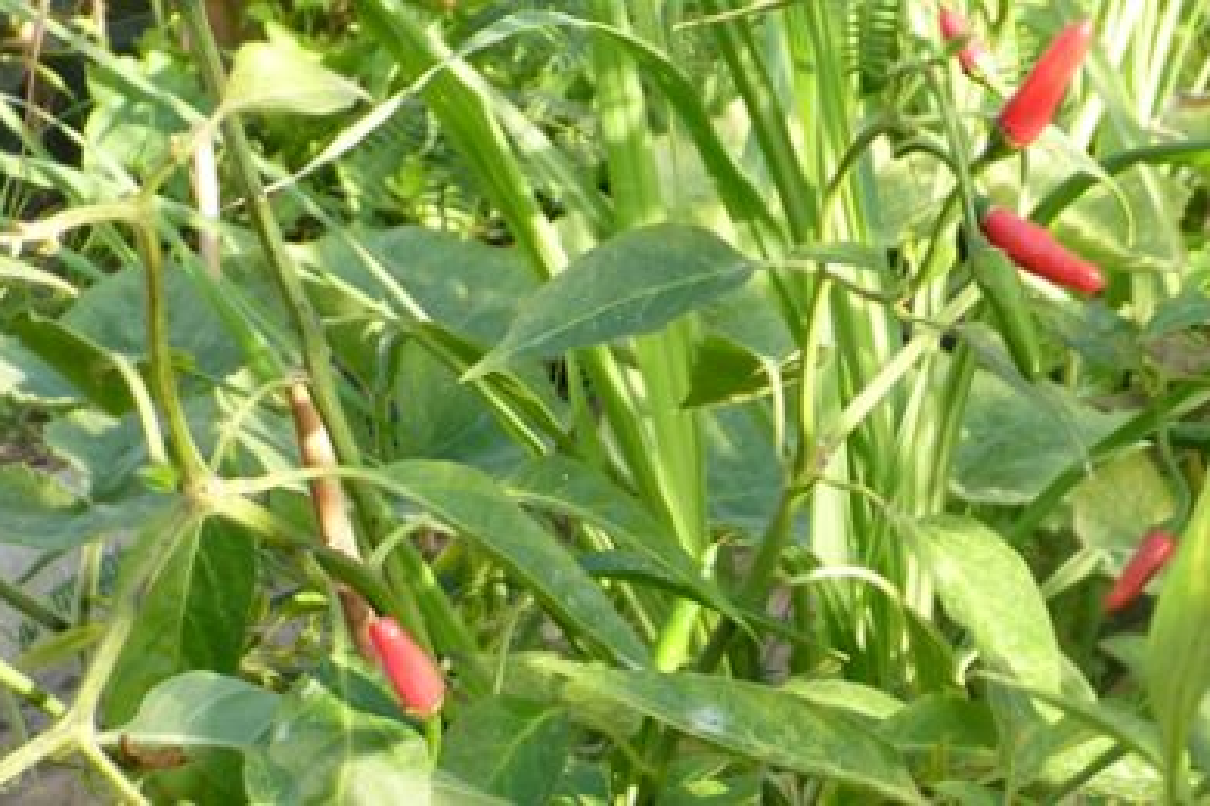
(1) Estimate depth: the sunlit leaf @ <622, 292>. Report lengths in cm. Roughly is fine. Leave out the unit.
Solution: 141
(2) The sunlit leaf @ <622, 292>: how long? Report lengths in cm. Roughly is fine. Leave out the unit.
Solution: 8
